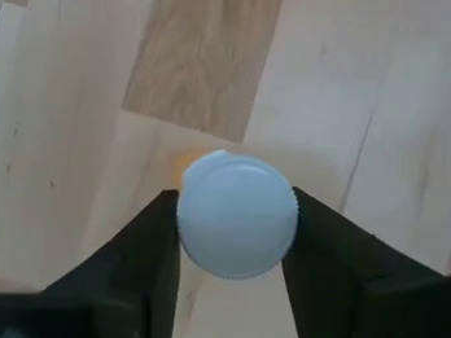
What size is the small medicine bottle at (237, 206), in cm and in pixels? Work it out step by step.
Physical span: about 2.7 cm
Edge pixels: (237, 154), (237, 279)
Apparent span = 279 - 154 = 125 px
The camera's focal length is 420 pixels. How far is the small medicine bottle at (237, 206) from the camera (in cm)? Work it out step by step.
Distance from the camera = focal length * physical span / apparent span = 420 * 2.7 / 125 = 9.1 cm
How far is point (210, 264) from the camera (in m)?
0.089
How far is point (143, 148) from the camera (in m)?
0.157
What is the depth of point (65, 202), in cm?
15.7
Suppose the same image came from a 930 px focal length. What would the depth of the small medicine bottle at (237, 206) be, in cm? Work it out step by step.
Distance from the camera = focal length * physical span / apparent span = 930 * 2.7 / 125 = 20.1 cm
